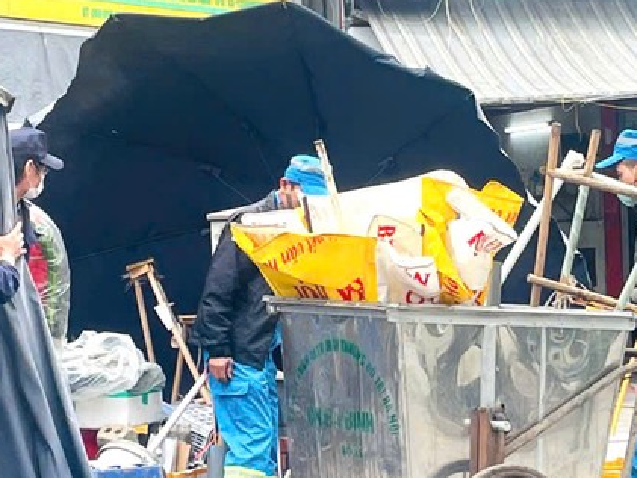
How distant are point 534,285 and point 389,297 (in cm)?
70

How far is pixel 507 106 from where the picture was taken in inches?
623

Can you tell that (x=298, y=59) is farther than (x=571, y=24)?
No

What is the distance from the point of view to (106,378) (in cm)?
877

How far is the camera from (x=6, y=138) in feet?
23.4

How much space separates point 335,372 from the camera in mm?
6528

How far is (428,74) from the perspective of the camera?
840 centimetres

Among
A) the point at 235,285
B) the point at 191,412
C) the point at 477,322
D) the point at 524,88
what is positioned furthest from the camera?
the point at 524,88

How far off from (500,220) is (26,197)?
2.08m

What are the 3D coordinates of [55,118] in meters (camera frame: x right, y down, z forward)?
(-1.31, -0.60, 8.73)

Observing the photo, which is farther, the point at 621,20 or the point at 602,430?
the point at 621,20

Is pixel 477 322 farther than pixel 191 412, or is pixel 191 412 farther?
pixel 191 412

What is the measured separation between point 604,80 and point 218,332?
852 cm

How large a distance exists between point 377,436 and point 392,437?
9 centimetres

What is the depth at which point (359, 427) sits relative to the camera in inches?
251

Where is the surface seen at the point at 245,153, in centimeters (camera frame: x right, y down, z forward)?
(-37, -44, 905)

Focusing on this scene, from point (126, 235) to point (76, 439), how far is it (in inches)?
101

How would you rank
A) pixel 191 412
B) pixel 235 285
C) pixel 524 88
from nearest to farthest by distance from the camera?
pixel 235 285
pixel 191 412
pixel 524 88

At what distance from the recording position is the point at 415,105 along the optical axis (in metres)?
8.56

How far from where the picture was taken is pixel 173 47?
805 cm

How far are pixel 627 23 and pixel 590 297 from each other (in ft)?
34.2

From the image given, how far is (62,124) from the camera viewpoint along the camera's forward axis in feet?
28.7

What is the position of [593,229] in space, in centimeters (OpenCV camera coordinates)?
(283, -10, 1786)
